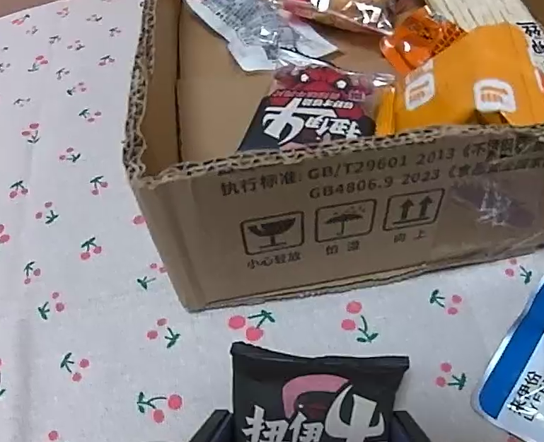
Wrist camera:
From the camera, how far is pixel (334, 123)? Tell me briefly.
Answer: Close to 8.8 inches.
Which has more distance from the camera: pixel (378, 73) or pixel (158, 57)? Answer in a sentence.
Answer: It would be pixel (378, 73).
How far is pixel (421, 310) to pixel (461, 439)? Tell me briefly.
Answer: Around 2.2 inches.
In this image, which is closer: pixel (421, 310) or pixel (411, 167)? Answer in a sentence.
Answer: Pixel (411, 167) sits closer.
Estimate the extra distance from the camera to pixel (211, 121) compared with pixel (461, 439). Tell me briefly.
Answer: Approximately 3.3 inches.
